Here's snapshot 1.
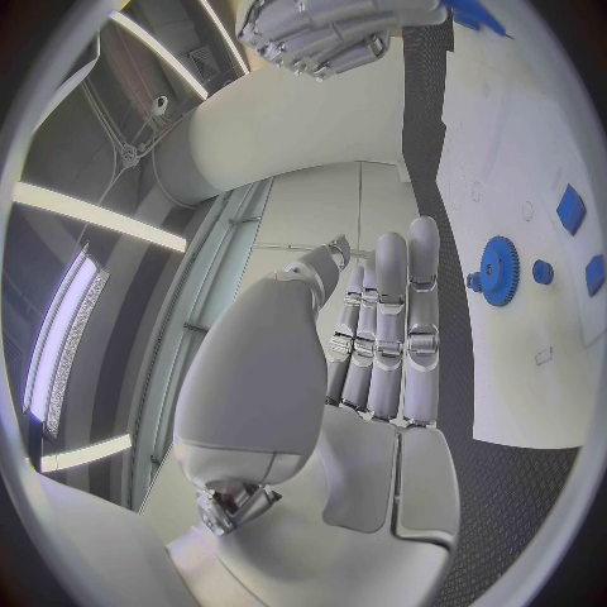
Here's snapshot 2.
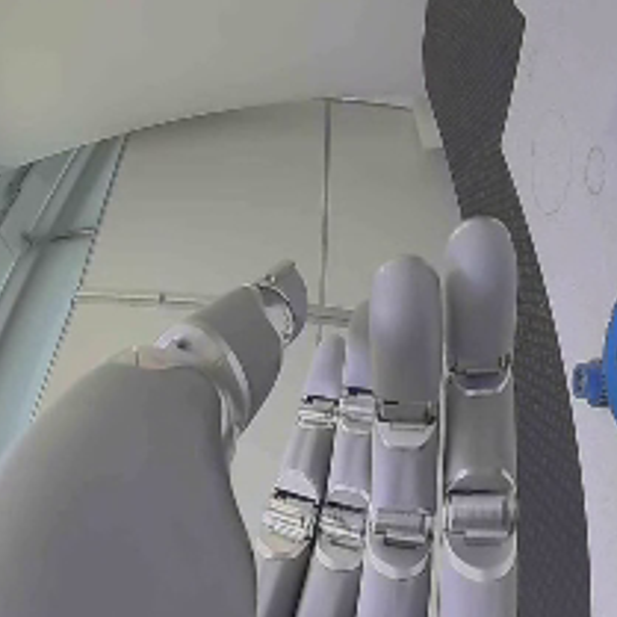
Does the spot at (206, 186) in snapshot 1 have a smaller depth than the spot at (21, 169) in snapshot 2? Yes.
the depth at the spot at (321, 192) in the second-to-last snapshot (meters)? 1.36
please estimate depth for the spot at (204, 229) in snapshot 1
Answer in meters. 1.43
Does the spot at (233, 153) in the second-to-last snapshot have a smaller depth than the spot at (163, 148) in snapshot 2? Yes.
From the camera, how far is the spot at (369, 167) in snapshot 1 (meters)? 1.31
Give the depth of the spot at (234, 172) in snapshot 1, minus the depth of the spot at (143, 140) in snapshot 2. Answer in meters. -0.46
